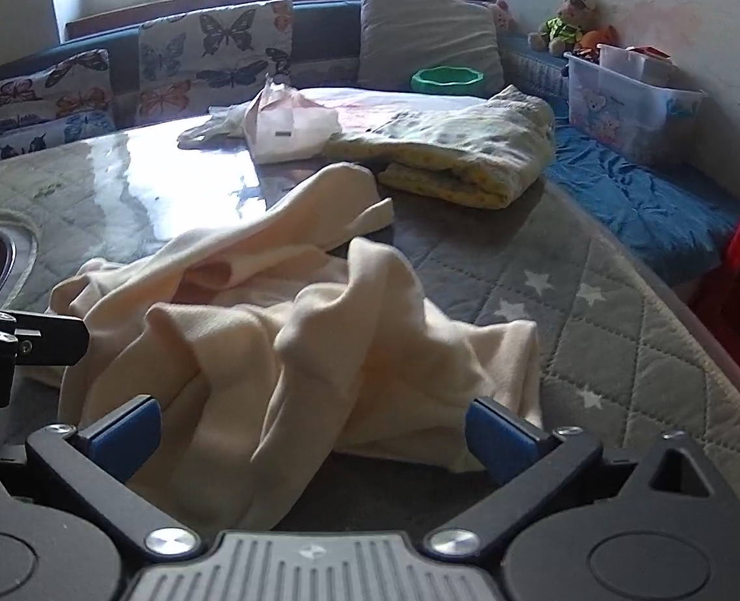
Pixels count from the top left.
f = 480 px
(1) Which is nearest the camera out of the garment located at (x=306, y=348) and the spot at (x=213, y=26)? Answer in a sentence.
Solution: Checking the garment located at (x=306, y=348) against the spot at (x=213, y=26), the one with less depth is the garment located at (x=306, y=348).
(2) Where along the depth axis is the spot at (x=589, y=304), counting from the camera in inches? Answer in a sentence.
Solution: From where the picture was taken, the spot at (x=589, y=304) is about 11.3 inches away.
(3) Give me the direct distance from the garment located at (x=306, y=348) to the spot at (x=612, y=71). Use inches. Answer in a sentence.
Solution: Measured point to point, the garment located at (x=306, y=348) and the spot at (x=612, y=71) are 56.9 inches apart.
